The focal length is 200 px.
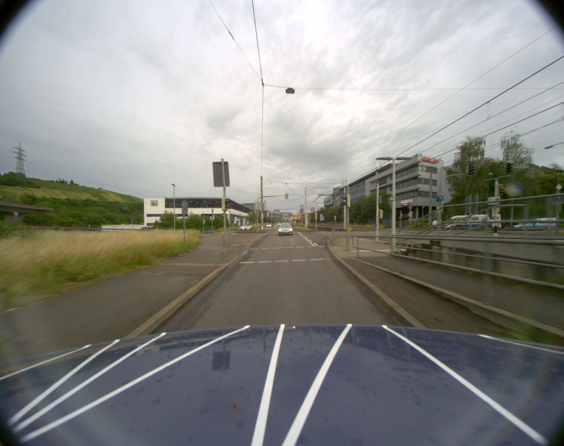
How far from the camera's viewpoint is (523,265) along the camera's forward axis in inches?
146

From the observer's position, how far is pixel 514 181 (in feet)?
119

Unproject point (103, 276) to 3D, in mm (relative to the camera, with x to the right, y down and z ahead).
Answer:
(-4943, 1415, 5439)

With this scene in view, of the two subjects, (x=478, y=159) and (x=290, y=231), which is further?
(x=478, y=159)

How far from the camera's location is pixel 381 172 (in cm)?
7256

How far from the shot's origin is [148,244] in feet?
27.3

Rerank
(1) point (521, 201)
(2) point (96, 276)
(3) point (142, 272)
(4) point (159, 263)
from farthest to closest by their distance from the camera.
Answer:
(1) point (521, 201)
(4) point (159, 263)
(3) point (142, 272)
(2) point (96, 276)

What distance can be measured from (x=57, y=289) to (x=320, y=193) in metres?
40.5

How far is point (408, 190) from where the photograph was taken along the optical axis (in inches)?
2215

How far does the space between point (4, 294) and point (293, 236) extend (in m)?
20.0

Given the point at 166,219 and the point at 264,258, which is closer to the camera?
the point at 264,258

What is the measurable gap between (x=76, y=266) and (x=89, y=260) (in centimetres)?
84

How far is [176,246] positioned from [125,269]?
357 cm

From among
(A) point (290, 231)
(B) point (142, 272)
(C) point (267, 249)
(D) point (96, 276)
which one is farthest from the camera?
(A) point (290, 231)

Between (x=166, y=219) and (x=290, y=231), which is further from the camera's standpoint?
(x=166, y=219)

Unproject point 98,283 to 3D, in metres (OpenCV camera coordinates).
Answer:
(-4.66, 1.47, 4.99)

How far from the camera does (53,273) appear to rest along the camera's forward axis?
4725 mm

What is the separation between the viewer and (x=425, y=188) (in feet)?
179

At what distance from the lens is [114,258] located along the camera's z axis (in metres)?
6.09

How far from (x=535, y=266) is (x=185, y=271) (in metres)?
8.37

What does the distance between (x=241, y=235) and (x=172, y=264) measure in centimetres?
1881

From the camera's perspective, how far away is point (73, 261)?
18.5 feet

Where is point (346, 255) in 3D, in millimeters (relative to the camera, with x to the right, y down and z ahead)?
(2970, 1409, 9232)
